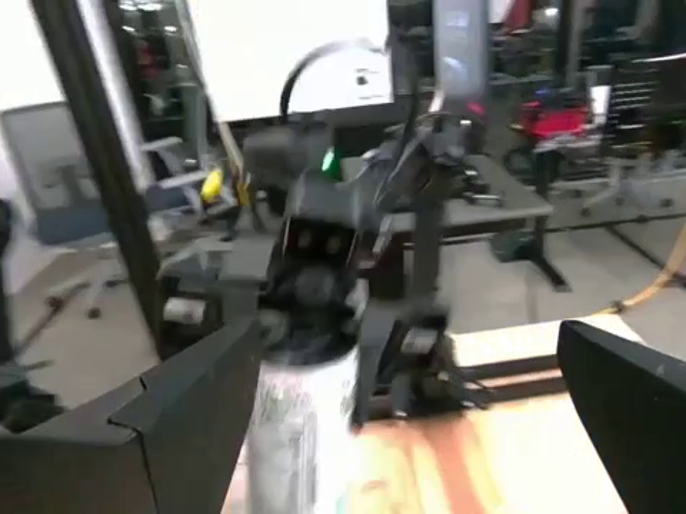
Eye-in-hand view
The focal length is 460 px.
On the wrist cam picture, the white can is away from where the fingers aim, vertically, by 112 mm down.
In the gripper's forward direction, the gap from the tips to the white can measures 134 mm.
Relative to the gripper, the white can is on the left.
